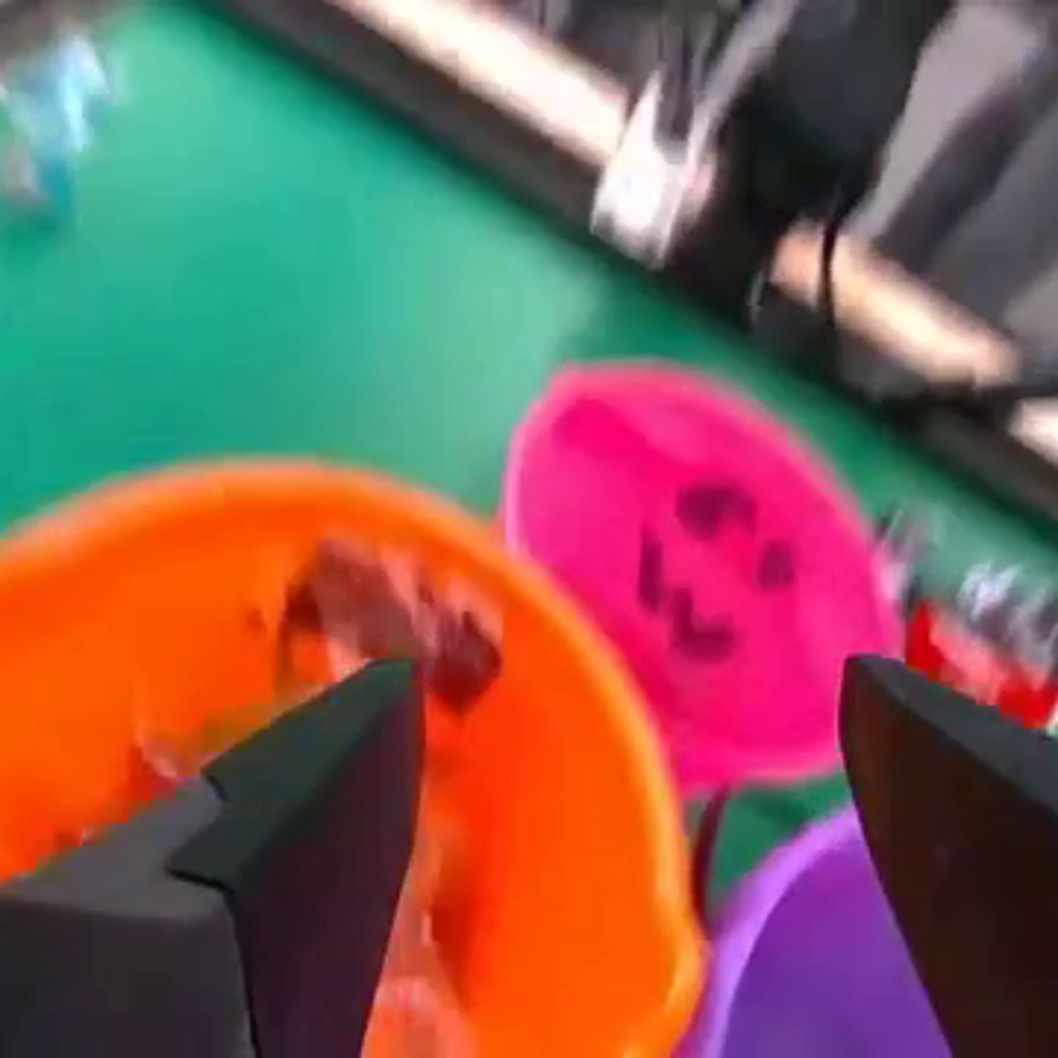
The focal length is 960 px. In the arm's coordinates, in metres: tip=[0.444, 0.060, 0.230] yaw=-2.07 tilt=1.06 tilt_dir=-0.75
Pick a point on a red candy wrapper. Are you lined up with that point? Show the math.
Red candy wrapper: pixel (953, 656)
Spot straight below the gripper: (268, 1049)
Offset right in the picture ≈ 0.312 m
Offset up in the picture ≈ 0.203 m
Picture right, in the arm's axes = (cos(yaw), sin(yaw)) = (cos(-2.07), sin(-2.07)) = (-0.479, -0.878)
Picture up, in the arm's axes = (-sin(yaw), cos(yaw)) = (0.878, -0.479)
Move = offset right × picture right + offset up × picture up = 0.312 × (-0.479, -0.878) + 0.203 × (0.878, -0.479) = (0.029, -0.371) m
Goal = tip + move = (0.444, 0.060) + (0.029, -0.371) = (0.473, -0.311) m
Length of the move = √(0.029² + (-0.371)²) = 0.372 m
Lined up (within 0.02 m)? 0.372 ≥ 0.02, so no
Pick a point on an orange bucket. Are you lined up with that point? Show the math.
Orange bucket: pixel (86, 633)
Spot straight below the gripper: (268, 1049)
Offset right in the picture ≈ -0.074 m
Offset up in the picture ≈ 0.063 m
Picture right, in the arm's axes = (cos(yaw), sin(yaw)) = (cos(-2.07), sin(-2.07)) = (-0.479, -0.878)
Picture up, in the arm's axes = (-sin(yaw), cos(yaw)) = (0.878, -0.479)
Move = offset right × picture right + offset up × picture up = -0.074 × (-0.479, -0.878) + 0.063 × (0.878, -0.479) = (0.091, 0.035) m
Goal = tip + move = (0.444, 0.060) + (0.091, 0.035) = (0.535, 0.095) m
Length of the move = √(0.091² + 0.035²) = 0.097 m
Lined up (within 0.02 m)? 0.097 ≥ 0.02, so no
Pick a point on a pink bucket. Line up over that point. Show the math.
Pink bucket: pixel (692, 524)
Spot straight below the gripper: (268, 1049)
Offset right in the picture ≈ 0.123 m
Offset up in the picture ≈ 0.191 m
Picture right, in the arm's axes = (cos(yaw), sin(yaw)) = (cos(-2.07), sin(-2.07)) = (-0.479, -0.878)
Picture up, in the arm's axes = (-sin(yaw), cos(yaw)) = (0.878, -0.479)
Move = offset right × picture right + offset up × picture up = 0.123 × (-0.479, -0.878) + 0.191 × (0.878, -0.479) = (0.109, -0.199) m
Goal = tip + move = (0.444, 0.060) + (0.109, -0.199) = (0.553, -0.139) m
Length of the move = √(0.109² + (-0.199)²) = 0.227 m
Lined up before the move (within 0.02 m)? 0.227 ≥ 0.02, so no
